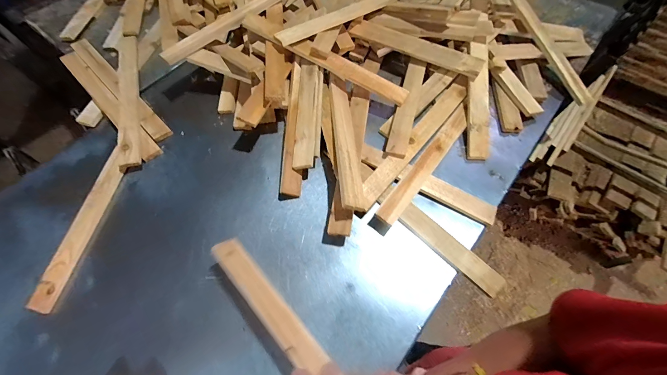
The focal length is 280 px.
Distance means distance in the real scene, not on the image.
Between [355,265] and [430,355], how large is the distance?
0.360m

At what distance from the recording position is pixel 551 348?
30.8 cm

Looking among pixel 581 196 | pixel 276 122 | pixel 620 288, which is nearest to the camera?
pixel 276 122

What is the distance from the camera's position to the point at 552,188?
1139mm

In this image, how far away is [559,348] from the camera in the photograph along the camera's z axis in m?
0.300

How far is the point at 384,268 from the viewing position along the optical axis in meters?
0.625

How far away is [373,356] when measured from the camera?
0.542 m

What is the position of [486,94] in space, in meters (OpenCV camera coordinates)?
(0.424, -0.258, 0.781)

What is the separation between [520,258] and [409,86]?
1110mm

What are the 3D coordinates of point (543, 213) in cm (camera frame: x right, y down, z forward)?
(90.5, 11.1, 121.6)

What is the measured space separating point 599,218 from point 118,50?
1.875m

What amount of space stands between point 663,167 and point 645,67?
1.063 metres

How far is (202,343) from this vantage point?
0.569m

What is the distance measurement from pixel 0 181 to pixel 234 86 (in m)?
1.687

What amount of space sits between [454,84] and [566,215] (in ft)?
2.685

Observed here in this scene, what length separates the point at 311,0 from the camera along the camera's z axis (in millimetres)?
1024

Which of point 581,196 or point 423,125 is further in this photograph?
point 581,196

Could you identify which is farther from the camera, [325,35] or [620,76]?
[620,76]

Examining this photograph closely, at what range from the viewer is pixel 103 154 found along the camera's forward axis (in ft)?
2.544

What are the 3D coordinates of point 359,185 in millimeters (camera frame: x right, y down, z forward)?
(57, -4, 612)

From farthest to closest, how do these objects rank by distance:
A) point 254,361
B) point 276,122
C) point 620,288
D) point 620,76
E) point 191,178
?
1. point 620,76
2. point 620,288
3. point 276,122
4. point 191,178
5. point 254,361

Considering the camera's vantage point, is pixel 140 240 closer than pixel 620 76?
Yes

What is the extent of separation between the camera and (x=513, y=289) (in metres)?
1.335
